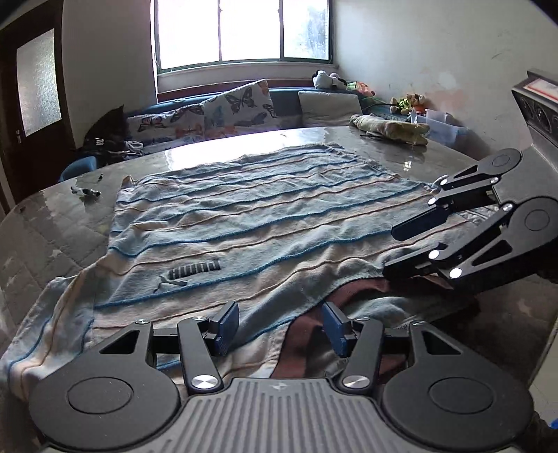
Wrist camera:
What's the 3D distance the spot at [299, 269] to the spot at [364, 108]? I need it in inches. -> 98.9 inches
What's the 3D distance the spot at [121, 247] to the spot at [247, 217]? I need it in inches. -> 5.6 inches
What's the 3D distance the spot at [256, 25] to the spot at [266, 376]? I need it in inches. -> 127.0 inches
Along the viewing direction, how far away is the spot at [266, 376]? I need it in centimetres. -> 12.9 centimetres
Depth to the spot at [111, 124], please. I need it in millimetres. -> 1449 millimetres
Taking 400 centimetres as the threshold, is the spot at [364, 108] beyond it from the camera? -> no
